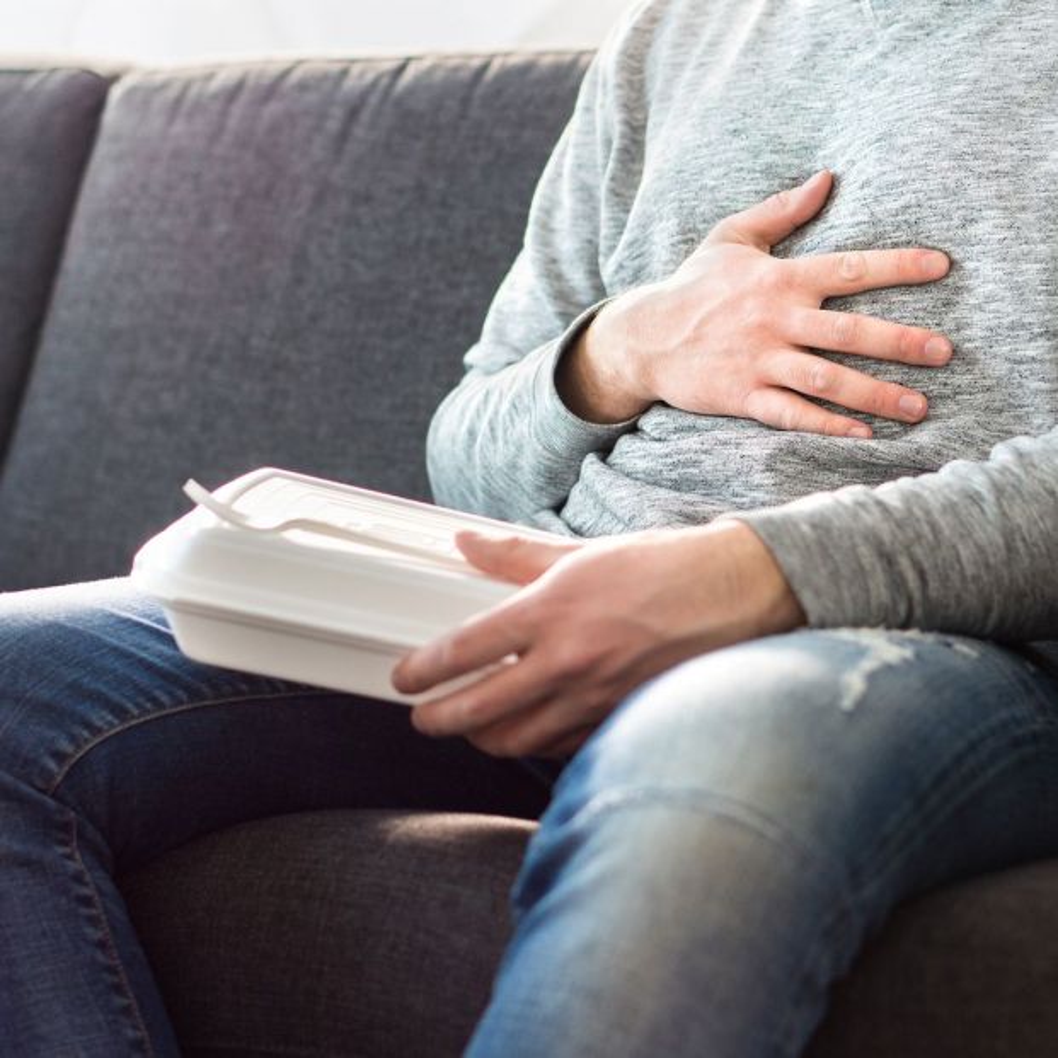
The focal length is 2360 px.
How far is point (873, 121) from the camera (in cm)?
137.6
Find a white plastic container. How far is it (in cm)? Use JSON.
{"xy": [316, 580], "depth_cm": 113.4}
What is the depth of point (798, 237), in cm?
141.2
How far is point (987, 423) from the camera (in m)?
1.289
